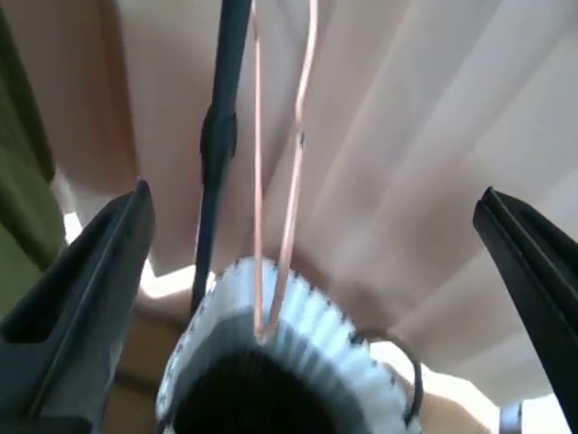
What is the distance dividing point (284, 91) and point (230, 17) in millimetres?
300

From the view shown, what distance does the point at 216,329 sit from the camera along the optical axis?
2.744 feet

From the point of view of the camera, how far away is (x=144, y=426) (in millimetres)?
995

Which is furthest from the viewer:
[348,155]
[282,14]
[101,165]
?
[101,165]

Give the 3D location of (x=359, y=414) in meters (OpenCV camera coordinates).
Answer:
(0.129, 0.359, 0.800)

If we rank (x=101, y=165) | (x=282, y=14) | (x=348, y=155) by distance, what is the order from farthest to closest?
(x=101, y=165) → (x=348, y=155) → (x=282, y=14)

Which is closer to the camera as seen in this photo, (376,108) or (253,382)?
(376,108)

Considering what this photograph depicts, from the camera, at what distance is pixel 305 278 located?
1005mm

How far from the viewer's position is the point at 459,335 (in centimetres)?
100.0

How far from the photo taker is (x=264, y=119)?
0.646 meters

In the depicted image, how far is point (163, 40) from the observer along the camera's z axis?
54.5 cm

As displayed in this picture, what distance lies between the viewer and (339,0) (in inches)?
18.74

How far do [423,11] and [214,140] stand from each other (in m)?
0.266

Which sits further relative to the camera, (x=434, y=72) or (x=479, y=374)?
(x=479, y=374)

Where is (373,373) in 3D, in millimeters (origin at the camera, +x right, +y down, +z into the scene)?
(137, 254, 715)

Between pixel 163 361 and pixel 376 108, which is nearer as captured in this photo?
pixel 376 108

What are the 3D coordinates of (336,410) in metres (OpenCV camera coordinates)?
(0.096, 0.391, 0.890)

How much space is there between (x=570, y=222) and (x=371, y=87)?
362 millimetres

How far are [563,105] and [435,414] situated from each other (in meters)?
0.918

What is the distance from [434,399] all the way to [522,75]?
94.7cm

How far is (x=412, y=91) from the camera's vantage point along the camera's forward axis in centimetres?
55.1

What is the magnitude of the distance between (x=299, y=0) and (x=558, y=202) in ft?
1.510

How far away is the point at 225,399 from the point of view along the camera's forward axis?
98.3cm
